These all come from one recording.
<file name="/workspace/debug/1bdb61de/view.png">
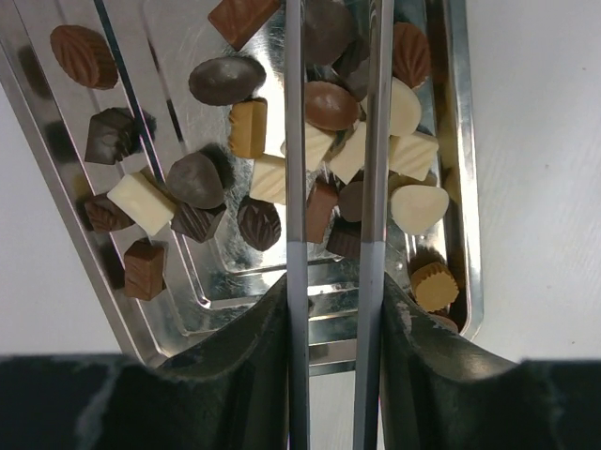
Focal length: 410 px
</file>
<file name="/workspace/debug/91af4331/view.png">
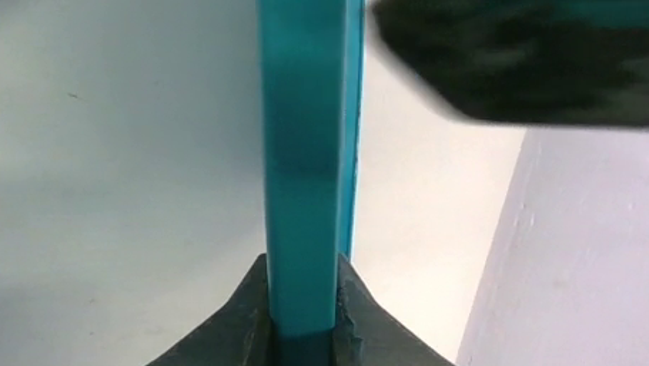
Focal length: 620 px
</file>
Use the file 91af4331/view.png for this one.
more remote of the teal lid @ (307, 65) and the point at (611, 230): point at (611, 230)
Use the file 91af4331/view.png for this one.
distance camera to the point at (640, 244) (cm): 45.2
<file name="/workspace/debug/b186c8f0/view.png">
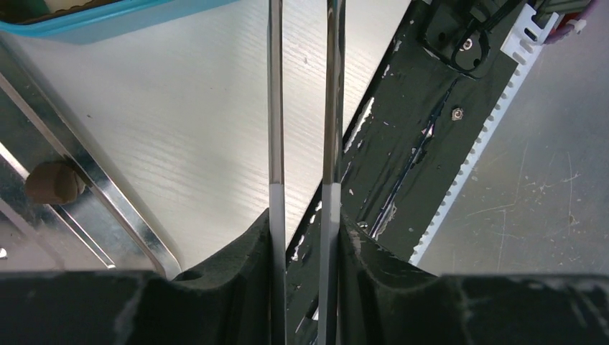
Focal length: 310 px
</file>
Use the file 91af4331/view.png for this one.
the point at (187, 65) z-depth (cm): 21.9
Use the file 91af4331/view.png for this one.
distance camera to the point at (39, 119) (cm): 18.2
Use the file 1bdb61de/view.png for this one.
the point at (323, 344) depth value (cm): 29.7
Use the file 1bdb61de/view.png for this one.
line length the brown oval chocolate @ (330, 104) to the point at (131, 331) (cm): 21.2
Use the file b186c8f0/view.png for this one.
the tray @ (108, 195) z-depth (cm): 20.0
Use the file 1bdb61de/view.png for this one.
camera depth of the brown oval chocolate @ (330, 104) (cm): 21.8
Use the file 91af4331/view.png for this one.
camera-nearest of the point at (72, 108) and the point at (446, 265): point at (72, 108)
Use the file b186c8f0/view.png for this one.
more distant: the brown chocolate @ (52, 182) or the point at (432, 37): point at (432, 37)
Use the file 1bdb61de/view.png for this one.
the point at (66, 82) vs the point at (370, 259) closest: point at (370, 259)
